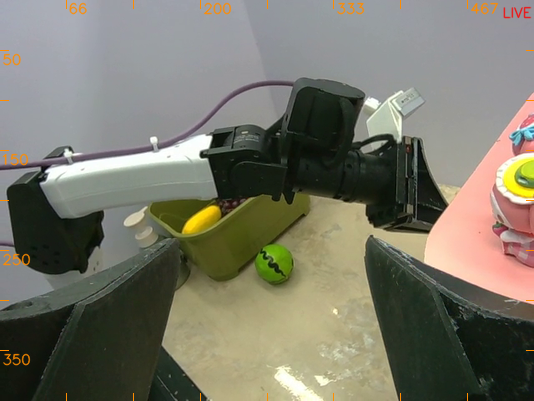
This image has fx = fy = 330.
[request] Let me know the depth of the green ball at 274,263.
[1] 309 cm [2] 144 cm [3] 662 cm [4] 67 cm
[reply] 4
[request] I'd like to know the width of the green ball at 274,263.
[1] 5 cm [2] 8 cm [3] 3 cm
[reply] 2
